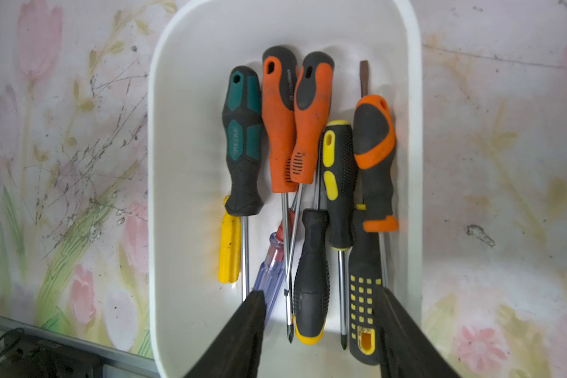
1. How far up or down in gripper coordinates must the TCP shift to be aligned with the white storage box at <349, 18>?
It's 0.107 m up in the gripper's frame.
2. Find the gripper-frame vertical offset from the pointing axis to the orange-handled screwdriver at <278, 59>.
You'd move 0.085 m up.
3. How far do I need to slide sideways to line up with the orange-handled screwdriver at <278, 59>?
Approximately 0.029 m left.
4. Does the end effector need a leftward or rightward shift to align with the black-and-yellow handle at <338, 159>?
Looks like right.
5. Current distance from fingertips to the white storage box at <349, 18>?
Around 0.149 m, I'd say.
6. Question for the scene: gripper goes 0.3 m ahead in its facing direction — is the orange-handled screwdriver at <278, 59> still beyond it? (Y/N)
N.
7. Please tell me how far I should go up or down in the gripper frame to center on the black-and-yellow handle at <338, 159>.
You'd move 0.029 m up.
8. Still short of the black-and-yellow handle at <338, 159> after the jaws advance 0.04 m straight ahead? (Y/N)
Y.
